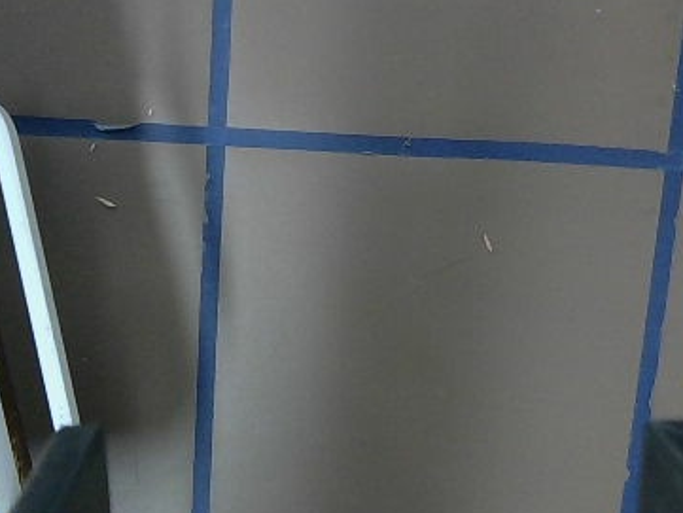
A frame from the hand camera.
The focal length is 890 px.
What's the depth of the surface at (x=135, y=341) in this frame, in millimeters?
479mm, roughly.
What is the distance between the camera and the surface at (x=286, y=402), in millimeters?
Around 487mm.
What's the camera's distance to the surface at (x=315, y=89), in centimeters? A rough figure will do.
Around 45cm.
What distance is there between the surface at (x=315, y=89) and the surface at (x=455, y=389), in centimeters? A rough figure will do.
They're about 18cm apart.
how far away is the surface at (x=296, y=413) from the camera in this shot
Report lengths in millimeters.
Estimated at 488mm.
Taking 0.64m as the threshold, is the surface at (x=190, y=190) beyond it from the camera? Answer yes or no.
No.
